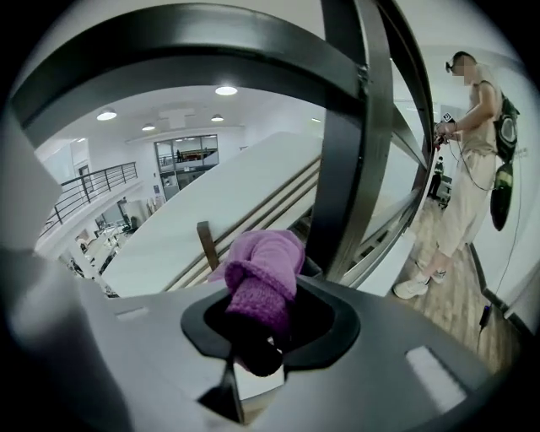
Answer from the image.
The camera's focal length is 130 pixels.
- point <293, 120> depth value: 267.3 cm
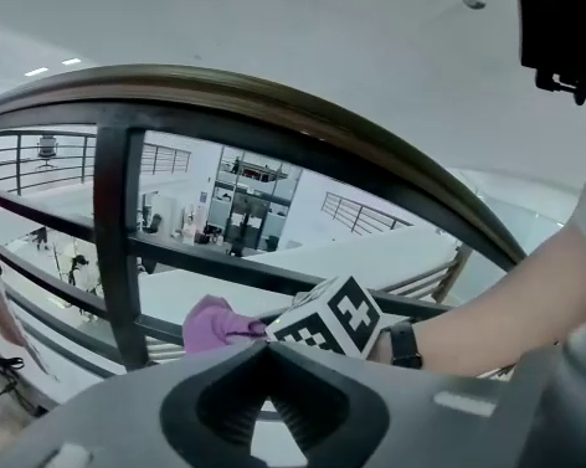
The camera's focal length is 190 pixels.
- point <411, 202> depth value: 24.1 cm
